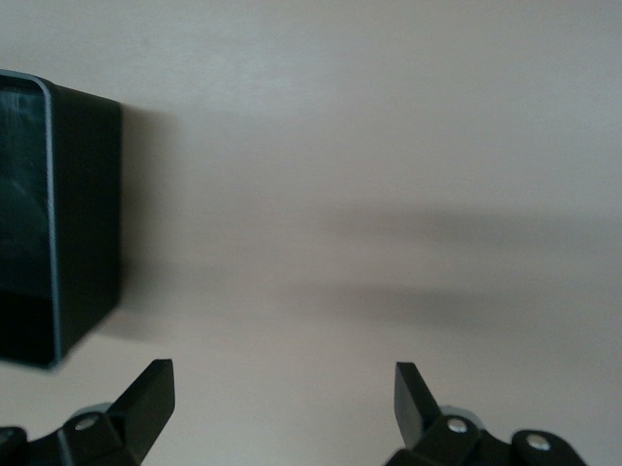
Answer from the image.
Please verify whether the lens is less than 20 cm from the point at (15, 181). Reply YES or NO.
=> NO
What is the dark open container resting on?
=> A plain pale surface
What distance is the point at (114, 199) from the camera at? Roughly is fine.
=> about 37 cm
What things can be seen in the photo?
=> A dark open container, two black gripper fingers and a pale surface
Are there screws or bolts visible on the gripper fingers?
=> Yes, there are
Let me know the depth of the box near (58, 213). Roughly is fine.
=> about 28 cm
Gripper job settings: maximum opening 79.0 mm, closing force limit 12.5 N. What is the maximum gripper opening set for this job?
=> 79.0 mm
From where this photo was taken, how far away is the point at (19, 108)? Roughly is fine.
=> about 36 cm
